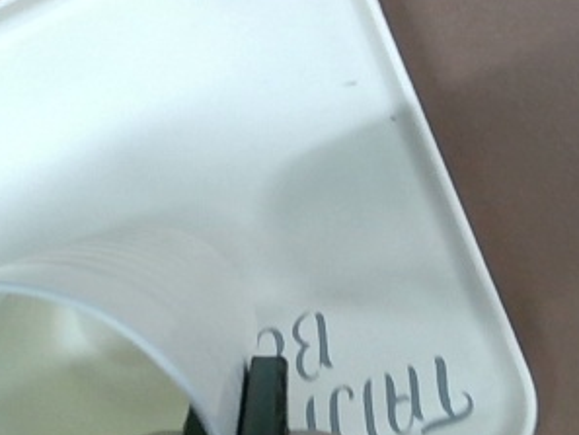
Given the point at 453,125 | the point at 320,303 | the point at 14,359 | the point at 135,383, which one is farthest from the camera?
the point at 320,303

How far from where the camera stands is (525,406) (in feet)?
0.876

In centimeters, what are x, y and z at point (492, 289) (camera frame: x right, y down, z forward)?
(6.9, 2.4, 26.0)

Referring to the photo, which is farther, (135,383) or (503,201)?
(503,201)

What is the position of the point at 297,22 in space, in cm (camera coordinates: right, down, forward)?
(0.3, -6.7, 25.4)

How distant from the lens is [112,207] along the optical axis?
0.285 meters

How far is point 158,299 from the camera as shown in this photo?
0.536ft

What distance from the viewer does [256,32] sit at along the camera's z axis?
25.8cm

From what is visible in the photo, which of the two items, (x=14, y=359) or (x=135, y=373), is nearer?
(x=14, y=359)

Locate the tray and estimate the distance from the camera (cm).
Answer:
[153,98], 27.1 cm

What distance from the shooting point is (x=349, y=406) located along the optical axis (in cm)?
28.3

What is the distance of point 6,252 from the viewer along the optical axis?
11.76 inches

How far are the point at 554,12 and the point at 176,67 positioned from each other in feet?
0.430

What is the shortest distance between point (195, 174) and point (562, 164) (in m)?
0.127

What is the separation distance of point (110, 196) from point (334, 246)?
0.086 metres

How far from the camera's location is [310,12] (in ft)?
0.828

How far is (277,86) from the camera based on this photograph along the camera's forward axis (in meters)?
0.261

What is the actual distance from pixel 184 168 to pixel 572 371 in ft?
0.502
